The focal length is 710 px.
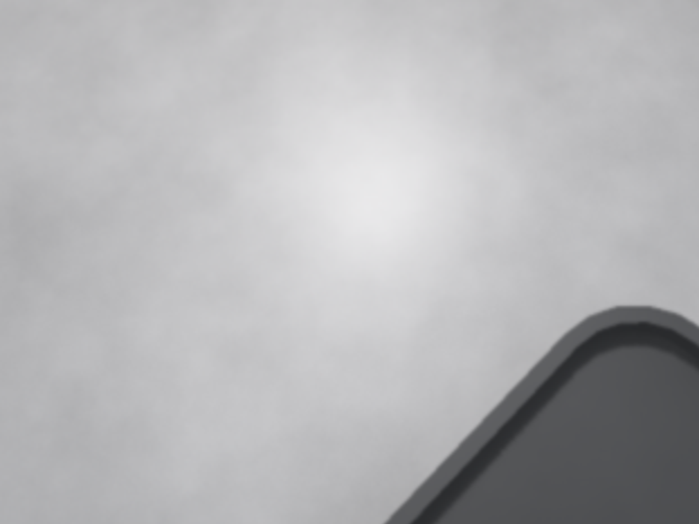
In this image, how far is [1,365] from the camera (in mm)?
288

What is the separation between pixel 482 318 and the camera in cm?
26.7

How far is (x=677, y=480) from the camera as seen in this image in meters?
0.232

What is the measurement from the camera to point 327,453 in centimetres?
25.6

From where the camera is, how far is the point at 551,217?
27.9 centimetres

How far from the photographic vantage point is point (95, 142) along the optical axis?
0.322 metres

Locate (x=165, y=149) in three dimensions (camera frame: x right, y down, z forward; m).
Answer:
(-0.077, -0.047, 0.316)

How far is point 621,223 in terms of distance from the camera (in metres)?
0.274

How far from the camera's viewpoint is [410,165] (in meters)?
0.297

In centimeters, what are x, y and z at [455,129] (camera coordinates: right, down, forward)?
(4.5, -5.6, 30.0)

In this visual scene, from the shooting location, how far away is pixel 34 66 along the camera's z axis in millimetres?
341
